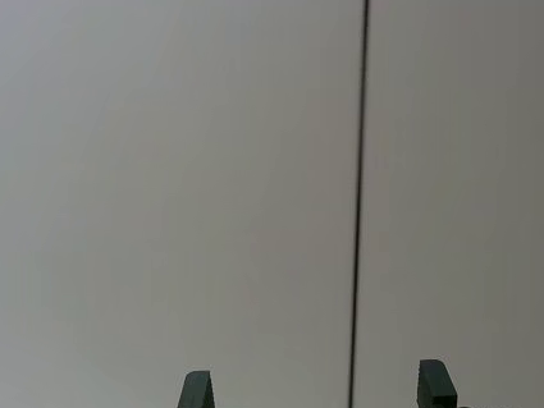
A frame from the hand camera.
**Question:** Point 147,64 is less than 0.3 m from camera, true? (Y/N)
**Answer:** N

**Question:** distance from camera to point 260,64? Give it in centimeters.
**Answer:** About 36.2 cm

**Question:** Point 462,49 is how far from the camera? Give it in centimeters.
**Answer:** About 34.1 cm

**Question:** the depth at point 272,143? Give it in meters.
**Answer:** About 0.371 m

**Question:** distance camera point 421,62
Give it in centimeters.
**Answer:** About 34.7 cm

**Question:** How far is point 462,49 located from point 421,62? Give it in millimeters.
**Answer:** About 28 mm

